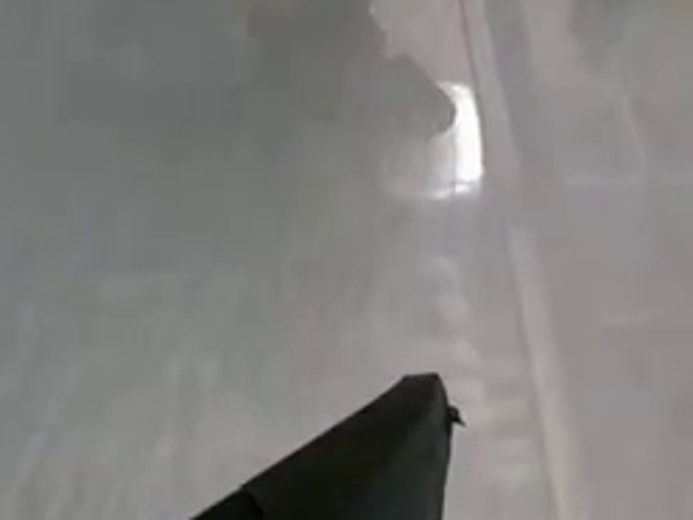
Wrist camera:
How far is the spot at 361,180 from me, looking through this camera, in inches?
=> That's 13.2 in.
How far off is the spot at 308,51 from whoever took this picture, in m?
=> The spot at 308,51 sits about 0.386 m away.
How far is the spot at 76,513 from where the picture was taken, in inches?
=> Maybe 9.9 in.
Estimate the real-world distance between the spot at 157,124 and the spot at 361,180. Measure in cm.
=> ~7.9 cm
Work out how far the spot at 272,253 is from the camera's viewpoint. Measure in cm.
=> Somewhere near 31.1 cm.
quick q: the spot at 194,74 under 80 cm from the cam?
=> yes
